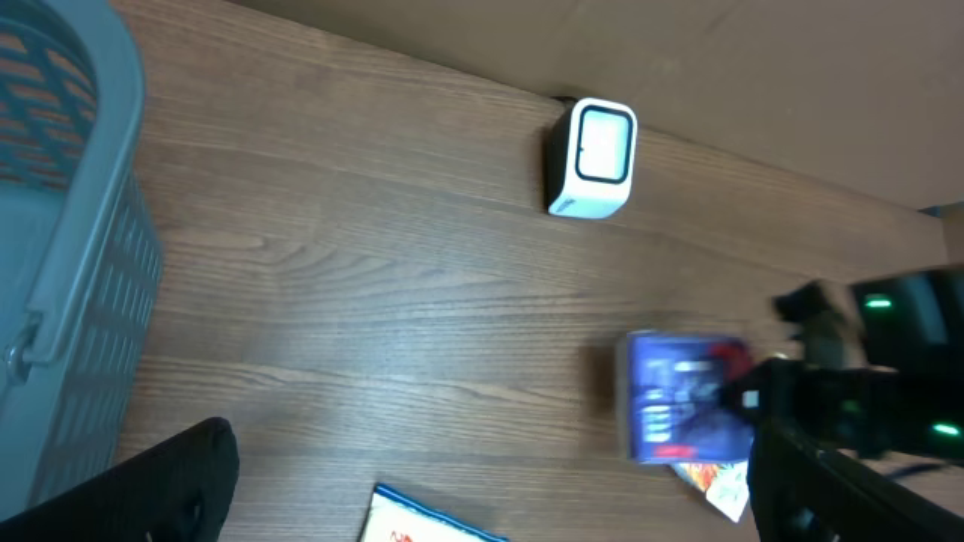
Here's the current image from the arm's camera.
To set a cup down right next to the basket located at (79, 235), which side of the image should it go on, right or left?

Left.

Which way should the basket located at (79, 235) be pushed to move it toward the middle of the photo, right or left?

Right.

